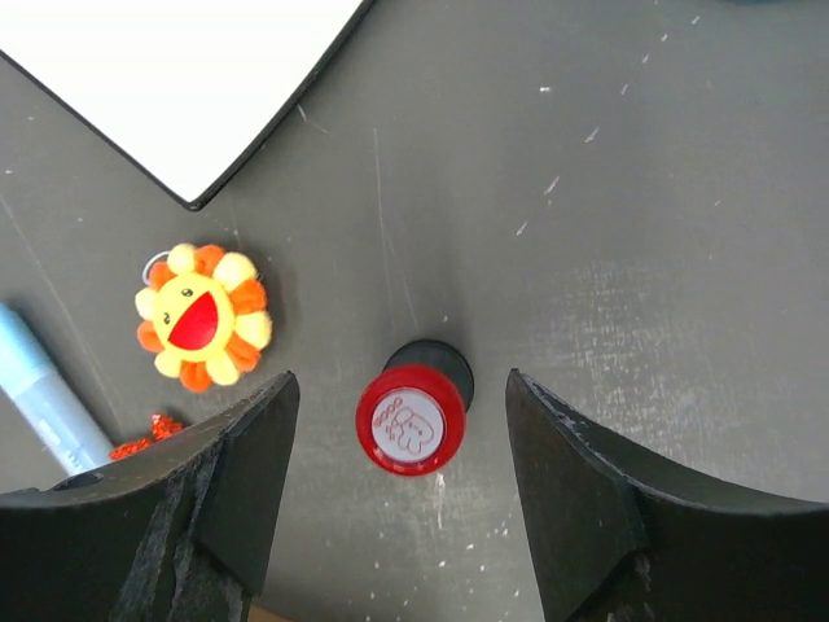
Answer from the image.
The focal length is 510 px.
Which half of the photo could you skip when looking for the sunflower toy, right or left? right
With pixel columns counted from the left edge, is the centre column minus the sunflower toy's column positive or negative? positive
